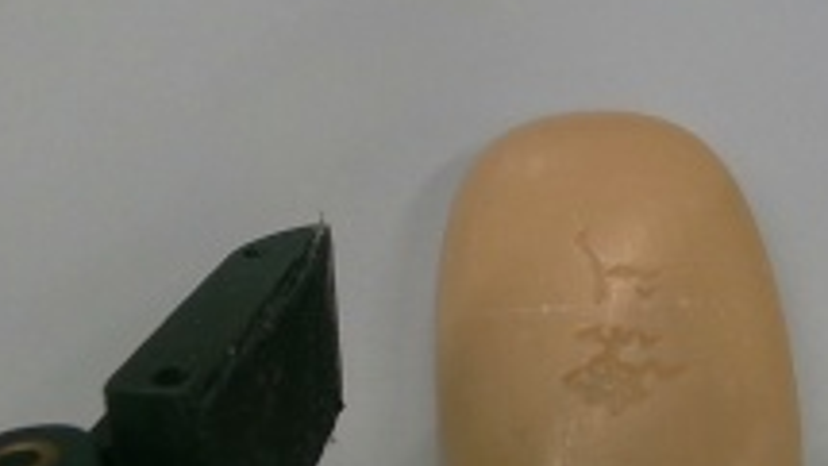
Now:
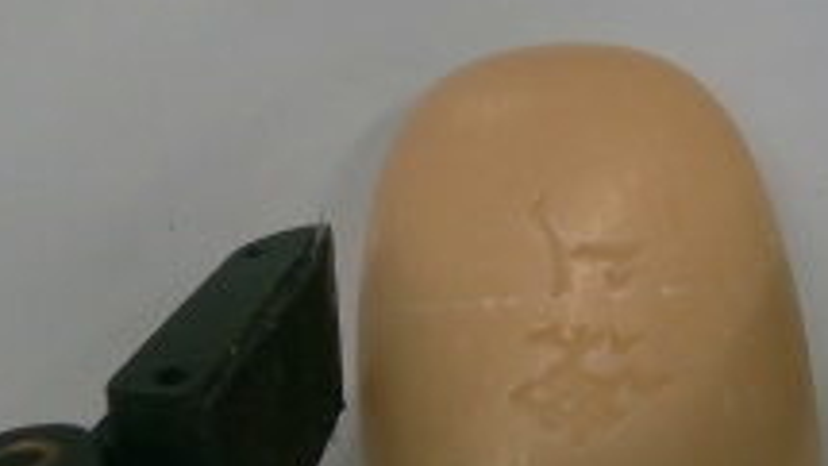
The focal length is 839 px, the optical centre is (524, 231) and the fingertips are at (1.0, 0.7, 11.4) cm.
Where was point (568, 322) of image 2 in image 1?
[606, 324]
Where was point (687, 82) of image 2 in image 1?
[696, 143]
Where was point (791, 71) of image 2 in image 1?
[780, 136]
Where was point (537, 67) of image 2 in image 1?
[577, 128]
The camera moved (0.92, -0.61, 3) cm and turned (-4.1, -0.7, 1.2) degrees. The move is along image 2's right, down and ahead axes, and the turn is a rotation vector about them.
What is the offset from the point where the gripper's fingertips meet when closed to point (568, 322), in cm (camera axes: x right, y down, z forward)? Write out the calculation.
Same point in image 1: (606, 324)
Lens distortion: small
Corrected for the turn = (606, 324) rotated by (4.1, 0.7, -1.2) degrees = (617, 262)
Disparity in y = 262 - 322 = -60 px
Pixels from centre = 262 - 231 = 31 px
Depth = (focal length * move down - pixels from centre * move ahead) / disparity = (839 * (-0.61) - 31 * 3) / (-60) = (-511.79 - 93) / (-60) = -604.79 / (-60) = 10.1 cm
Right of the camera = (x - centre x) * depth / focal length = (568 - 524) * 10.1 / 839 = 0.5 cm
Down from the camera = (y - centre y) * depth / focal length = (322 - 231) * 10.1 / 839 = 1.1 cm
Offset = (right, down, depth) - fingertips = (0.5, 1.1, 10.1) - (1.0, 0.7, 11.4) = (-0.5, 0.4, -1.3) cm
Between the fingers? yes
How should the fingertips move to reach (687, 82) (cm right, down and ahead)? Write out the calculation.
Same point in image 1: (696, 143)
Lens distortion: small
Corrected for the turn = (696, 143) rotated by (4.1, 0.7, -1.2) degrees = (706, 78)
Disparity in x = 706 - 687 = 19 px
Pixels from centre = 706 - 524 = 182 px
Depth = (focal length * move right - pixels from centre * move ahead) / disparity = (839 * 0.92 - 182 * 3) / 19 = (771.88 - 546) / 19 = 225.88 / 19 = 11.9 cm
Right of the camera = (x - centre x) * depth / focal length = (687 - 524) * 11.9 / 839 = 2.3 cm
Down from the camera = (y - centre y) * depth / focal length = (82 - 231) * 11.9 / 839 = -2.1 cm
Offset = (right, down, depth) - fingertips = (2.3, -2.1, 11.9) - (1.0, 0.7, 11.4) = (1.3, -2.8, 0.5) cm
Between the fingers? no
